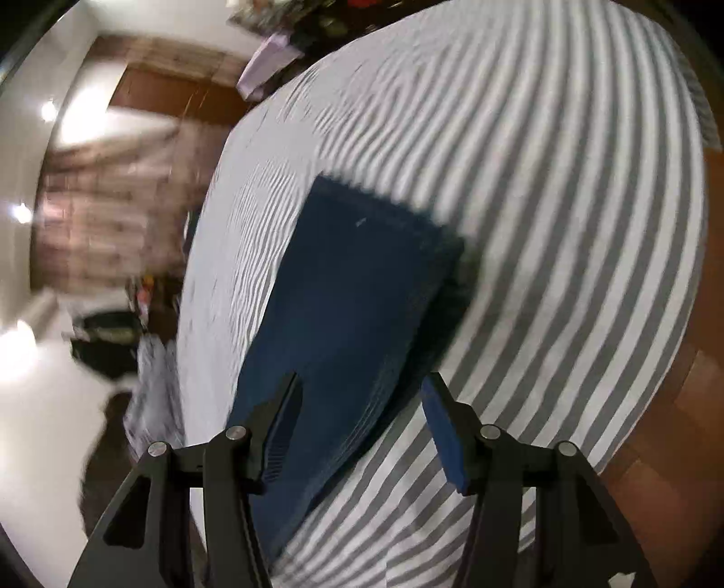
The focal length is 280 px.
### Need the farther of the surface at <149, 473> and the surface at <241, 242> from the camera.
surface at <241, 242>

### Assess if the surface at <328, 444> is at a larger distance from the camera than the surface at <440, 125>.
Yes.

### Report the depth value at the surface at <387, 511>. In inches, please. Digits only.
5.4

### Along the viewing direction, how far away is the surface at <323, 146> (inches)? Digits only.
9.8

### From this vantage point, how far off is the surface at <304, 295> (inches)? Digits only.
8.6

